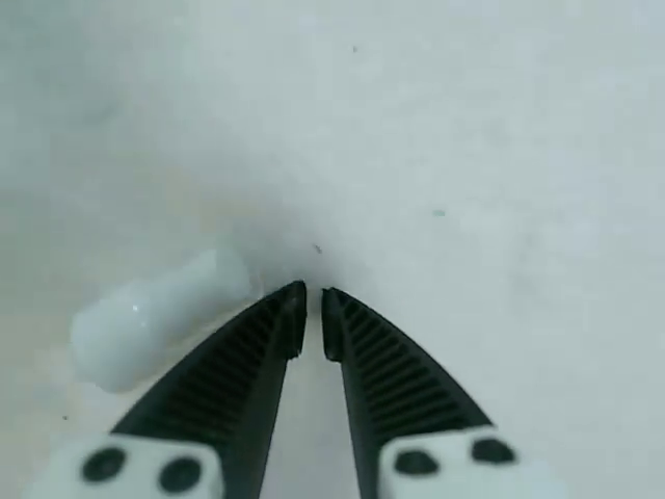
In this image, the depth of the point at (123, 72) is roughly 4.6 inches.
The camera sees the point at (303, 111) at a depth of 4.8 inches.
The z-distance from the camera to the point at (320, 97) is 4.7 inches.
